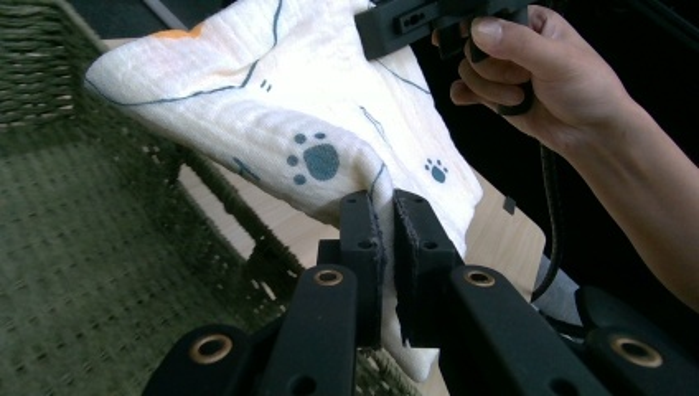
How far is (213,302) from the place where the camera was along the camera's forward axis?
0.285 meters

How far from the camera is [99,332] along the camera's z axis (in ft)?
0.786

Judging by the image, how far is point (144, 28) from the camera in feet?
5.341

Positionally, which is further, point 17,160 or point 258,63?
point 17,160

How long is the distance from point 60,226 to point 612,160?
15.92 inches

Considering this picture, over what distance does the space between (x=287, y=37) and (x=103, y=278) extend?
23.2 centimetres

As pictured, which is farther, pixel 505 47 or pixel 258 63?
pixel 505 47

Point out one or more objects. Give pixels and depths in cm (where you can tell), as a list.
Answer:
- basket [75,248]: 26.4 cm
- cloth [281,99]
- table [503,236]: 56.1 cm

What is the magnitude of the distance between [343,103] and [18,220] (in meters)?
0.266

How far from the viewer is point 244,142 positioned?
9.9 cm

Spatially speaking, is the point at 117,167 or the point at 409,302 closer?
the point at 409,302

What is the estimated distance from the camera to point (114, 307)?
25.2 cm

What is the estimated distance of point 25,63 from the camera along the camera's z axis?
10.60 inches

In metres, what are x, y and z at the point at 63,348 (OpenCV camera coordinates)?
(-0.182, 0.096, 0.226)

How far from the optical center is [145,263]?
27.9 cm

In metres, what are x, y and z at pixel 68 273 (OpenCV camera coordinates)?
(-0.200, 0.053, 0.252)

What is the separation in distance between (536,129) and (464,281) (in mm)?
221

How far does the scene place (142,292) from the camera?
0.872 feet
